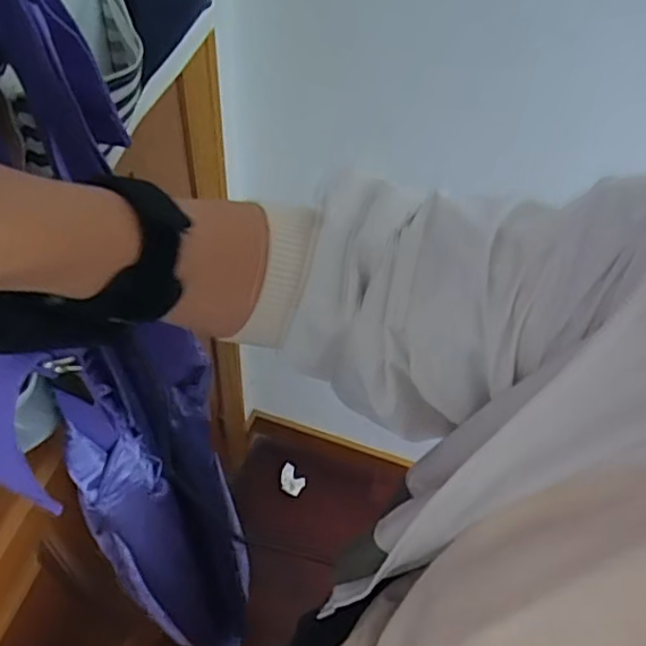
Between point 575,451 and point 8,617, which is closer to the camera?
point 575,451

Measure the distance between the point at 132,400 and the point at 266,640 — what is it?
1089 mm

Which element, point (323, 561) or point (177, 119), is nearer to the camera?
point (177, 119)

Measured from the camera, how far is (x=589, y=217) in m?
0.286

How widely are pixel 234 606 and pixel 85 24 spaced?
0.779 metres

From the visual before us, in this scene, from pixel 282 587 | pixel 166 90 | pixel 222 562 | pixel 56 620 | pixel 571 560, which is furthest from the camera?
pixel 282 587

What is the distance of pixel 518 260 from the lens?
0.980 feet

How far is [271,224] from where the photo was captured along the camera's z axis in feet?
1.093

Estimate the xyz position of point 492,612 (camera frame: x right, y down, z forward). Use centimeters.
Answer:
(7.2, 12.3, 27.6)

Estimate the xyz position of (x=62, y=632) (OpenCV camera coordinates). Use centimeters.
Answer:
(-47.2, 56.2, 117.6)

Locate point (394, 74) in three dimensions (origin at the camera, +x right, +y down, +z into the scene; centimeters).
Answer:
(11.2, -38.8, 101.0)

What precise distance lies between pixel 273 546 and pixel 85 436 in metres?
1.200

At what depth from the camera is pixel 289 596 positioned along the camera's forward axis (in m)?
1.527

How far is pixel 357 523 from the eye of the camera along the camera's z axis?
164.9 cm

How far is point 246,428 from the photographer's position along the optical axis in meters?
1.594

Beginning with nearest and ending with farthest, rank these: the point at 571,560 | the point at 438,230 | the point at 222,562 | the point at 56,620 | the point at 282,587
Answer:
the point at 571,560
the point at 438,230
the point at 222,562
the point at 56,620
the point at 282,587

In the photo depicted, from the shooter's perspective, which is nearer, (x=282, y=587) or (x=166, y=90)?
(x=166, y=90)

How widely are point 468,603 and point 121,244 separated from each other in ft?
0.722

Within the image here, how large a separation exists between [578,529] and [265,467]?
1.404 m

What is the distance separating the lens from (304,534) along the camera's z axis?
1609 millimetres

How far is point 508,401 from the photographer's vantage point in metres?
0.315

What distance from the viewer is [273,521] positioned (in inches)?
62.99

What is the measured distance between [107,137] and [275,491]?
4.316 feet
